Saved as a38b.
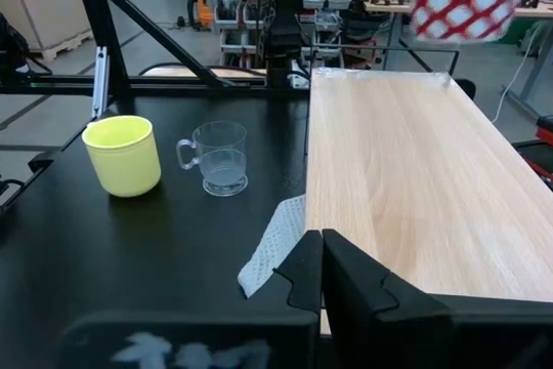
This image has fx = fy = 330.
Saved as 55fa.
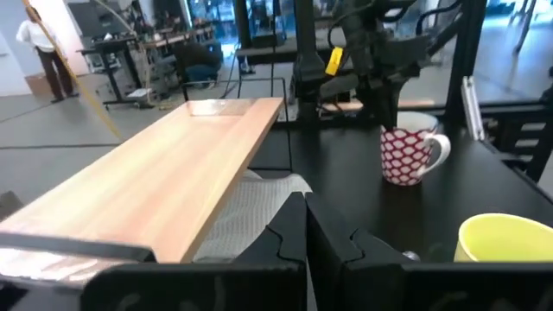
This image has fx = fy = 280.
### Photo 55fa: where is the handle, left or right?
Right

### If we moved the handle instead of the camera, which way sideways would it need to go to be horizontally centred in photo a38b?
Right

